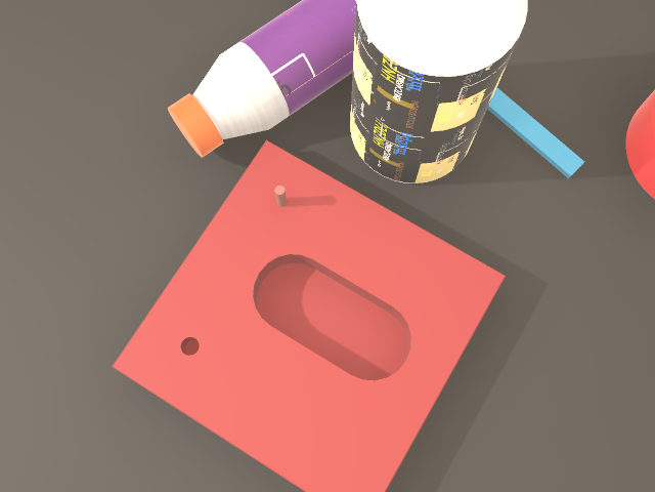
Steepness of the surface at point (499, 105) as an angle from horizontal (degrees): 1°
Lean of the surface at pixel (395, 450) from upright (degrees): 90°
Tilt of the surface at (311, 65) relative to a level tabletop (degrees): 45°
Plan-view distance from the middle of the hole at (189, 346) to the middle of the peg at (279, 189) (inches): 3.3 inches
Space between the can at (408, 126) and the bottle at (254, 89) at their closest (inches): 0.2 inches
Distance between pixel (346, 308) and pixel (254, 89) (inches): 4.6 inches
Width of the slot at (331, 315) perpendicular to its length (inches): 1.5 inches
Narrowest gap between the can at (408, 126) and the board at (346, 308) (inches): 0.7 inches
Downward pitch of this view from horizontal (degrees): 74°
